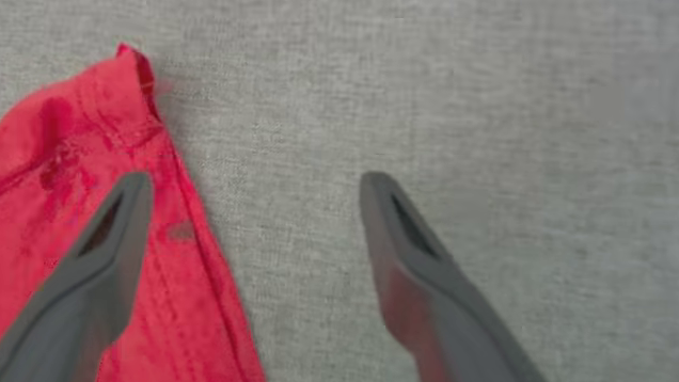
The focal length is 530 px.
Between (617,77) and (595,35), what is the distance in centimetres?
1.4

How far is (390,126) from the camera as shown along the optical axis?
6.18 inches

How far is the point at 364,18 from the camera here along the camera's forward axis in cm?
16.4

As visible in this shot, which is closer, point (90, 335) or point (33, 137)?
point (90, 335)

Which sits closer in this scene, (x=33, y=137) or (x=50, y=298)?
(x=50, y=298)

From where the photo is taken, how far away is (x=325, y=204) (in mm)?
153

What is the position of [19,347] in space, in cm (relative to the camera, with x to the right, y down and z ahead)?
(-4.2, 2.1, 6.5)

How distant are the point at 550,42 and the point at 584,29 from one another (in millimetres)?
11

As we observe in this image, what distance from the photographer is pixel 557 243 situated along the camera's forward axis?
0.501 feet

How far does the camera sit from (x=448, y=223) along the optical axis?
15.2cm

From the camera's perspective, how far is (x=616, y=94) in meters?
0.160

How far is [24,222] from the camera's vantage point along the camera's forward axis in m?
0.146

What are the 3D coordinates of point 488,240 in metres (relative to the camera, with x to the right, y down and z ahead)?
(0.039, 0.013, 0.152)

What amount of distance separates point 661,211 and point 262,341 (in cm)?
11.3

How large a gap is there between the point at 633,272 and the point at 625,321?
0.043 ft

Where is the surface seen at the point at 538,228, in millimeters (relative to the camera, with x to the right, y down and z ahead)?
(53, 10, 153)

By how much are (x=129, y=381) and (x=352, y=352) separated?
0.063 metres

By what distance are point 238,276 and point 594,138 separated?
0.106 metres

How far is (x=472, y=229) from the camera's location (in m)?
0.152

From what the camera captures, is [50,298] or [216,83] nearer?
[50,298]

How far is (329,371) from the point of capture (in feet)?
0.481
